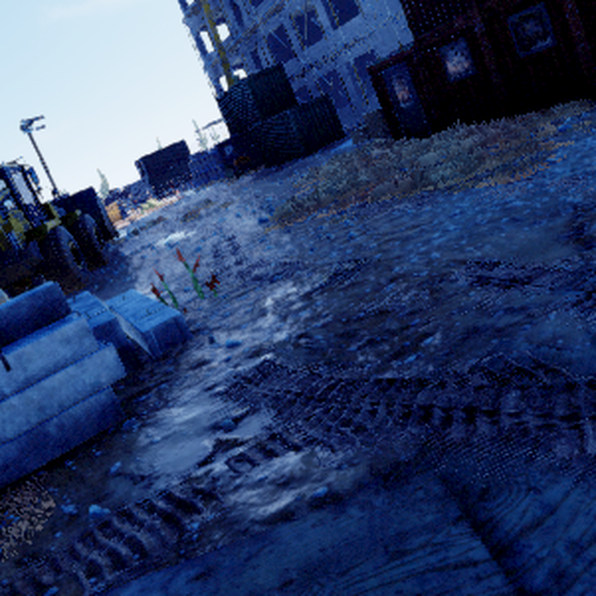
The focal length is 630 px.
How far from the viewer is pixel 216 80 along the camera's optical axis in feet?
171

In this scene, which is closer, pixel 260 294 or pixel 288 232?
pixel 260 294

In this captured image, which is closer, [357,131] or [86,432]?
[86,432]

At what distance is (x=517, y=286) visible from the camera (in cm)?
593

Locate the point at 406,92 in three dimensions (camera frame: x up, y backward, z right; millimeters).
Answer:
(6032, -18637, 3070)

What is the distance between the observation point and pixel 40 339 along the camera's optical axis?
6.07m

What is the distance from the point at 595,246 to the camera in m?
6.36

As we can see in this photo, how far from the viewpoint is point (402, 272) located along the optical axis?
754 cm

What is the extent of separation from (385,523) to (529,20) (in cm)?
1356

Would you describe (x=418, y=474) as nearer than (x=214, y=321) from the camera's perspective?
Yes

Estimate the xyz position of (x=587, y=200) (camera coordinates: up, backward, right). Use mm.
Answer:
(1123, -7559, 3222)

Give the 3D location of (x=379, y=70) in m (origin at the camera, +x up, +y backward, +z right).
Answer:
(6.91, -19.20, 2.35)

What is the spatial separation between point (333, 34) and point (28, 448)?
32898mm

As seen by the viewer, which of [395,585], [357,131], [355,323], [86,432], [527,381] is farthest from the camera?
[357,131]

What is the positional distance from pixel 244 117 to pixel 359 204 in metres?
25.7

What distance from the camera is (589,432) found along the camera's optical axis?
11.8ft

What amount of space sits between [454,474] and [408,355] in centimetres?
210

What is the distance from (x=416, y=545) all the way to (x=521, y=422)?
43.1 inches

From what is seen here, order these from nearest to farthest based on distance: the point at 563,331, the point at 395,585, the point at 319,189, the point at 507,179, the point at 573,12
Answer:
the point at 395,585 < the point at 563,331 < the point at 507,179 < the point at 573,12 < the point at 319,189

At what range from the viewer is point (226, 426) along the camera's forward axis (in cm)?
545

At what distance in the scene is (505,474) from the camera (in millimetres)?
3587

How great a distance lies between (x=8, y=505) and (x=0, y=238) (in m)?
11.8

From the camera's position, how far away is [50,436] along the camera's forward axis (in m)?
6.11
